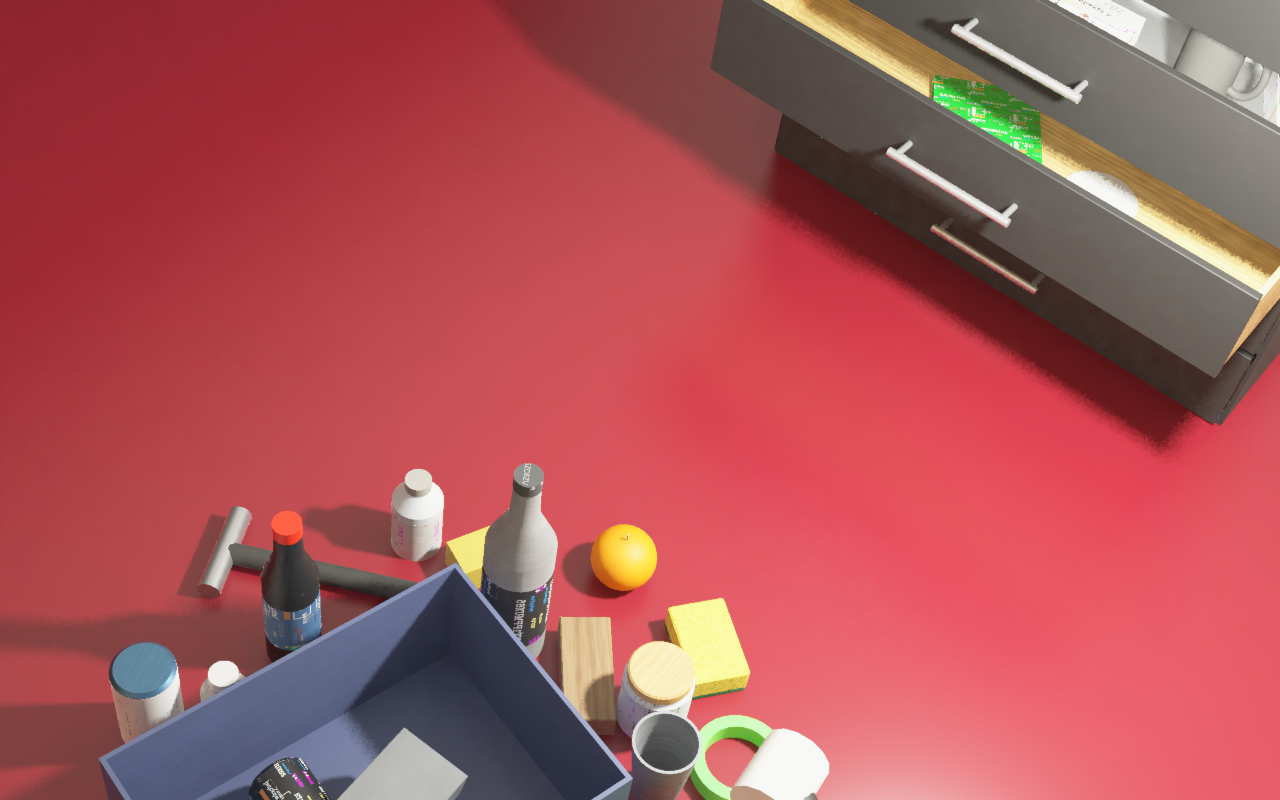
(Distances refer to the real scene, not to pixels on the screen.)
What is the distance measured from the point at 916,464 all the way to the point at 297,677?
33.14 inches

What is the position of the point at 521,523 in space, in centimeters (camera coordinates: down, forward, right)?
(12.5, 176.8, -12.0)

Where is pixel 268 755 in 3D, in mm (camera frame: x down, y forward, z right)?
(371, 1826, -388)

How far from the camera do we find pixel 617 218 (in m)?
2.414

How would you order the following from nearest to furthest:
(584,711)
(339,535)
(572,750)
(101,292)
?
(572,750), (584,711), (339,535), (101,292)

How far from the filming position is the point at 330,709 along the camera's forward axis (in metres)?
1.845

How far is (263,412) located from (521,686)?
0.544 meters

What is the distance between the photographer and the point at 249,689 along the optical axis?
170.8cm

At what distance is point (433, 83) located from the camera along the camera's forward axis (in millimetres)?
2550

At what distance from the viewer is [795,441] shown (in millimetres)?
2195

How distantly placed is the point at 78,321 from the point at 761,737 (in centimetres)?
99.4

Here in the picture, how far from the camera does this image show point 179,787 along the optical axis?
5.746ft

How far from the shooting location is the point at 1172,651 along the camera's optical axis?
2.056m

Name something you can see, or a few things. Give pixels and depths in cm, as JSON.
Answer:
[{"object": "sponge", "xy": [709, 646], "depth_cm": 194.2}, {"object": "bottle", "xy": [417, 517], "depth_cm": 195.0}]

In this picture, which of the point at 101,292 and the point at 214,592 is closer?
the point at 214,592

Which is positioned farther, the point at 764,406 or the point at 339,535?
the point at 764,406

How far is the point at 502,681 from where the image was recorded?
1838 millimetres

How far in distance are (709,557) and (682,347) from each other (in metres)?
0.331
